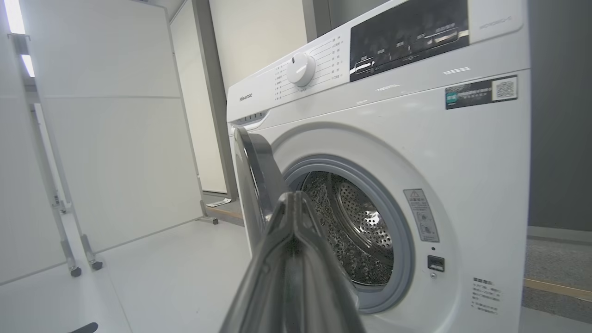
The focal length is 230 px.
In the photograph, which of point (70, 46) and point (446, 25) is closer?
point (446, 25)

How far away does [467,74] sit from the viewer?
0.810 feet

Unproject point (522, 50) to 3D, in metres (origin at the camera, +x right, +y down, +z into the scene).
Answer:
(0.221, -0.112, 0.208)

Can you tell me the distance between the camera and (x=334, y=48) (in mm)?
366

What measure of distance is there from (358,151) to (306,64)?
6.79 inches

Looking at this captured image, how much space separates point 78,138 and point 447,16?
1.61 meters

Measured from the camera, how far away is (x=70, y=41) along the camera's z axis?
115.4 cm

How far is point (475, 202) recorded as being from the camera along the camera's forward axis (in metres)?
0.27

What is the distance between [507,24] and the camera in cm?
21.6

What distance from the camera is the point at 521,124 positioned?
225mm

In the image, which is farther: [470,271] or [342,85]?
[342,85]

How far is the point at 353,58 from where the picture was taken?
34.5 centimetres

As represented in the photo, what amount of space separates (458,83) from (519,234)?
7.17 inches

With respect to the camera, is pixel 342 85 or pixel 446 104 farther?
pixel 342 85

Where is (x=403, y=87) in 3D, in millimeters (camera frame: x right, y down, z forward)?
(146, -104, 301)

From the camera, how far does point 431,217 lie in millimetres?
323

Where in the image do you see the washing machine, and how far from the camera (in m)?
[466, 152], 0.267 m

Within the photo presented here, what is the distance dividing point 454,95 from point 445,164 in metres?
0.09
